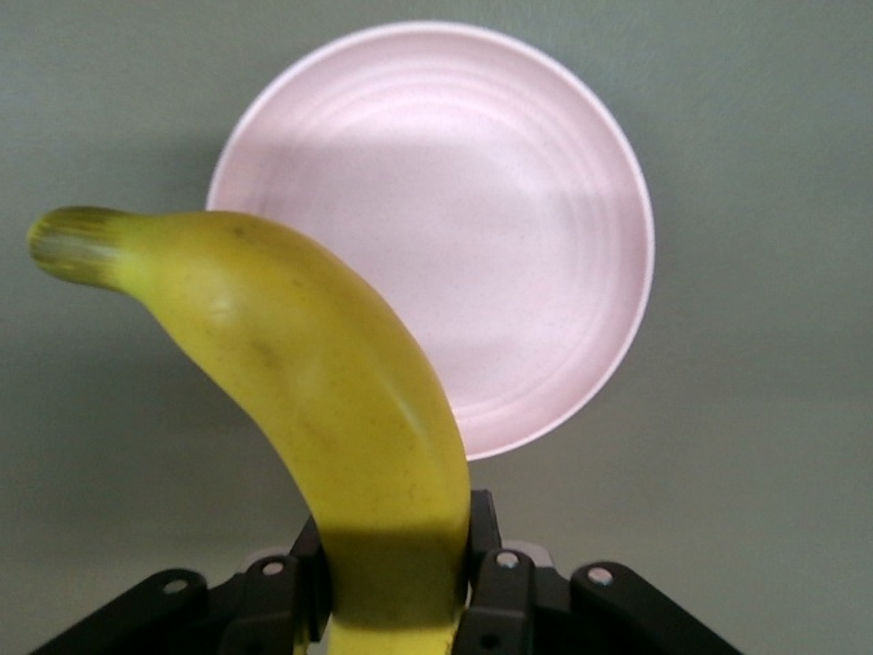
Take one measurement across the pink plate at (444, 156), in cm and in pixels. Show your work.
Real size ≈ 18.6 cm
Edge pixels: (305, 57), (619, 361)
Size in the image = √((619 − 305)² + (361 − 57)²) = 437 px
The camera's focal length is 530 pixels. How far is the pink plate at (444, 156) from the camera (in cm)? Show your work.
Depth = focal length × real size / size in the image = 530 × 18.6 / 437 = 22.6 cm
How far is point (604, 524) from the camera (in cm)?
31.4
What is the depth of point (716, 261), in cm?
25.7
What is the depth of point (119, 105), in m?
0.236
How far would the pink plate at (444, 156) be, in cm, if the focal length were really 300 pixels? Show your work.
Depth = focal length × real size / size in the image = 300 × 18.6 / 437 = 12.8 cm
